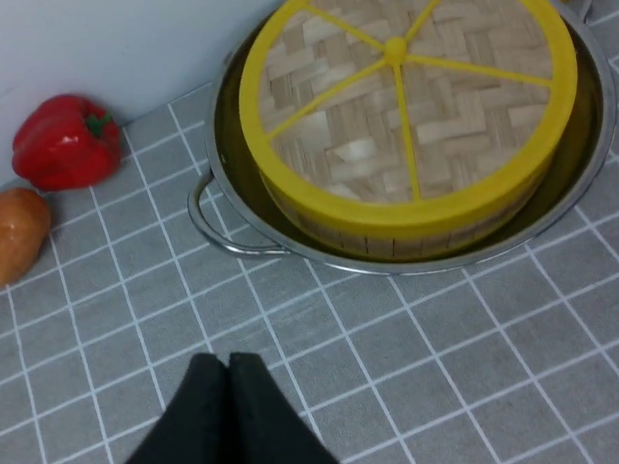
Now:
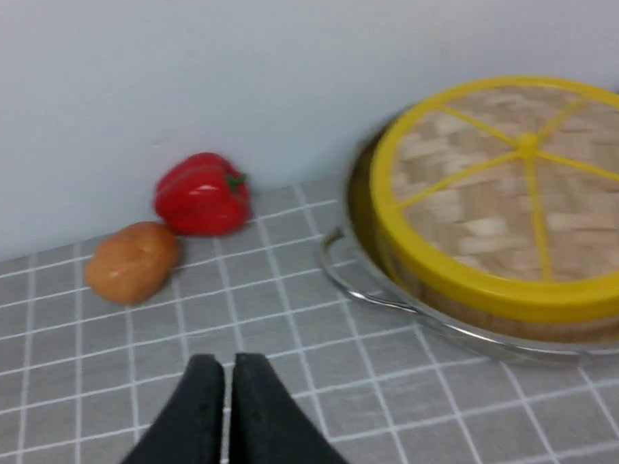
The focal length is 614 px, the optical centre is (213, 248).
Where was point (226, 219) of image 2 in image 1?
[97, 165]
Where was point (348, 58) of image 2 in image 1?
out of view
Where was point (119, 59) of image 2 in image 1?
out of view
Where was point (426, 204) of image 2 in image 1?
[295, 133]
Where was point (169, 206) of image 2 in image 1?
[30, 166]
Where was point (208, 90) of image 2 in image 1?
[37, 33]
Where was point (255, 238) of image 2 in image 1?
[134, 178]
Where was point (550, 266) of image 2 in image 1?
[426, 184]
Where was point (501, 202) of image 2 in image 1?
[370, 118]
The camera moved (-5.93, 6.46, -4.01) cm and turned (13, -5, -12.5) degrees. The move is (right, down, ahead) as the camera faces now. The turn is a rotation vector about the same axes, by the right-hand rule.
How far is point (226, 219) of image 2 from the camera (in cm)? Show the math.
Match in image 1: (97, 165)
Lens distortion: small
Corrected for the turn = (97, 165) rotated by (-13, 5, 12.5) degrees = (157, 287)
Shift in x = 157 - 226 = -69 px
Pixels from centre = 157 - 213 = -56 px
Depth = (focal length · move right - pixels from centre · move ahead) / shift = (614 · (-5.93) - (-56) · (-4.01)) / (-69) = (-3641.02 - 224.56) / (-69) = -3865.58 / (-69) = 56.0 cm
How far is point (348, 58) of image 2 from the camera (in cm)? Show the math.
Match in image 1: out of view, so can't triangulate
Estimated depth ≈ 53.6 cm
